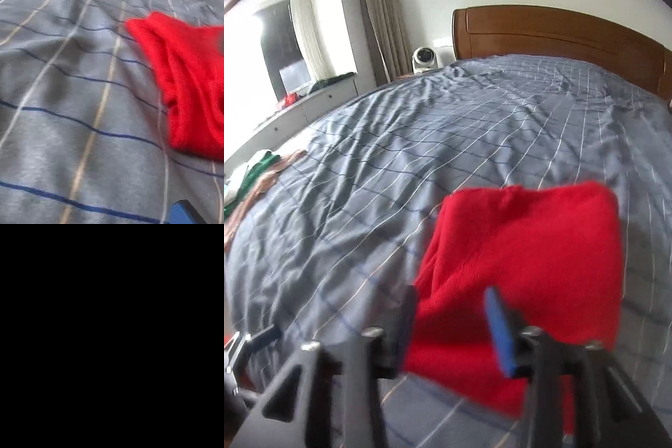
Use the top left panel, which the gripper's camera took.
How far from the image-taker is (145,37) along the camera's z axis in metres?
0.268

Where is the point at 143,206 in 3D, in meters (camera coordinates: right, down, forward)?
(0.018, 0.050, 0.129)

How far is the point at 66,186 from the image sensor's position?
123 mm

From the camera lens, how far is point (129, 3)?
0.391 metres

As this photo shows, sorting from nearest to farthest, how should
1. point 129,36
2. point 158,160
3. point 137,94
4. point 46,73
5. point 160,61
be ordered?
point 158,160, point 46,73, point 137,94, point 160,61, point 129,36

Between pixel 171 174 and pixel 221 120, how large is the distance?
0.064m

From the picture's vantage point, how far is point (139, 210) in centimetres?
12.6

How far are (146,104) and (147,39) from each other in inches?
3.86

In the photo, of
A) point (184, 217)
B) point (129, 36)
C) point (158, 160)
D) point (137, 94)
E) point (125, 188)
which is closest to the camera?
point (184, 217)

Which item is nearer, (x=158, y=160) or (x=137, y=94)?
(x=158, y=160)

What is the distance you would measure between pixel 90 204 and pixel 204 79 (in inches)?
5.63

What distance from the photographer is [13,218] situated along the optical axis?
102 mm

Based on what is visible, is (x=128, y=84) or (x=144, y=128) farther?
(x=128, y=84)

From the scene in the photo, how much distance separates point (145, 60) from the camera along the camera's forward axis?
252mm

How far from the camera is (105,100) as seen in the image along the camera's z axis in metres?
0.180

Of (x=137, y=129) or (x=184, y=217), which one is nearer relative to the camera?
(x=184, y=217)

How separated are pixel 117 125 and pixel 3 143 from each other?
7.4cm

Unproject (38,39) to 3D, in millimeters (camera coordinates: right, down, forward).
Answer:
(-64, -66, 213)

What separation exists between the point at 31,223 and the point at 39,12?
0.751 feet

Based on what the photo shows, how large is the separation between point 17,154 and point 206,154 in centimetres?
13.2

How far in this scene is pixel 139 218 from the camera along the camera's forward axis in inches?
4.85

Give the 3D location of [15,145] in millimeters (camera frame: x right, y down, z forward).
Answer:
(-53, 18, 130)

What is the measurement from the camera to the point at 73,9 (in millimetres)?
284
